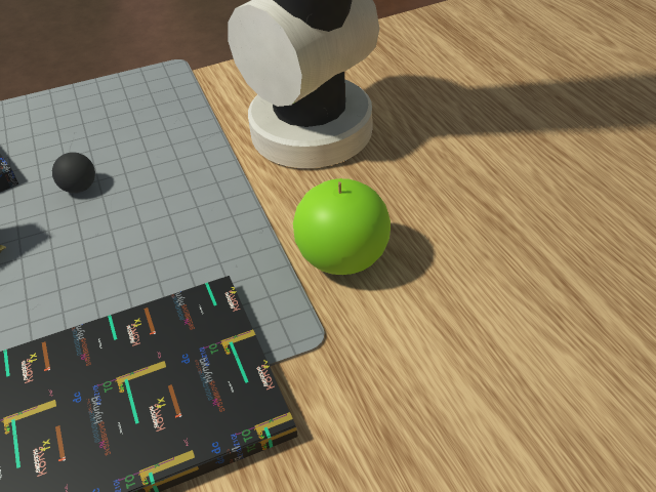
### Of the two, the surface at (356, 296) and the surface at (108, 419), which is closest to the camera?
Going with the surface at (108, 419).

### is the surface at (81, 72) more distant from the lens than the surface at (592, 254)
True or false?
True

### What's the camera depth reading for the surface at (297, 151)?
693 mm, roughly.

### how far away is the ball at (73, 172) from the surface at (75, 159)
Roughly 14 mm in a straight line.

